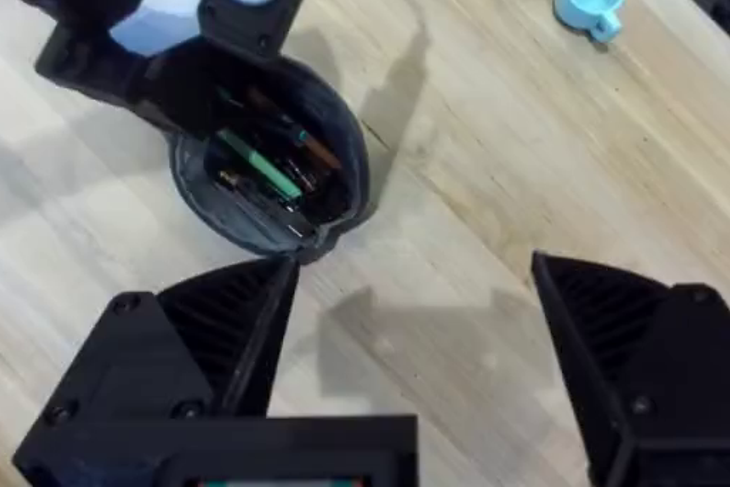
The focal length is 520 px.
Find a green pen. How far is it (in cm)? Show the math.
Location: (281, 181)
Edges: (223, 129), (298, 197)
Span in pixels = sqrt((298 - 223)^2 + (197 - 129)^2) = 101 px
True span ≈ 8.0 cm
Distance from the camera = focal length * true span / span in pixels = 520 * 8.0 / 101 = 41.2 cm
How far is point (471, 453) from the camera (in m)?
0.428
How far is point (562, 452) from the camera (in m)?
0.434
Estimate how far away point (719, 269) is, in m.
0.466
